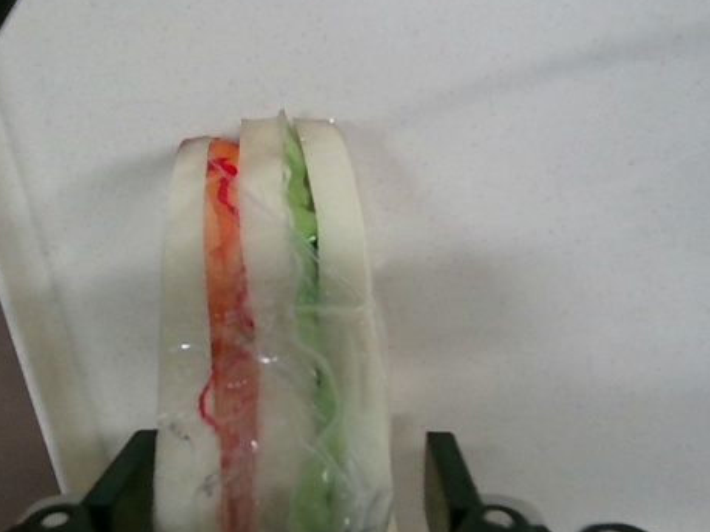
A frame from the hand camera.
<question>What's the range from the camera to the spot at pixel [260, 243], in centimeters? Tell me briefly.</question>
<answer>Around 13.2cm.</answer>
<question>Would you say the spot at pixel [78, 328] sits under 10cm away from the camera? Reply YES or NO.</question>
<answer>NO</answer>
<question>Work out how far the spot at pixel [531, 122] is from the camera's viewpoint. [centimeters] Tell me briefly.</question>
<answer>Maybe 16.6cm.</answer>
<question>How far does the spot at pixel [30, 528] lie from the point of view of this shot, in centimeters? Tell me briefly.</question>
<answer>Roughly 10.8cm from the viewpoint.</answer>
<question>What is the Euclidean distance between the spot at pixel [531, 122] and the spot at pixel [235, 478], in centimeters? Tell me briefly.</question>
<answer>approx 11.9cm</answer>
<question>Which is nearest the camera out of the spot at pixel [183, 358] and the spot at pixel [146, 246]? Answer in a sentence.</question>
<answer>That would be the spot at pixel [183, 358].</answer>
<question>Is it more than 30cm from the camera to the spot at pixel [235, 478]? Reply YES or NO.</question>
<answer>NO</answer>
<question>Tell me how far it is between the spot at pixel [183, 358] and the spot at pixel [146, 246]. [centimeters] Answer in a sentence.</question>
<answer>They're about 6.6cm apart.</answer>
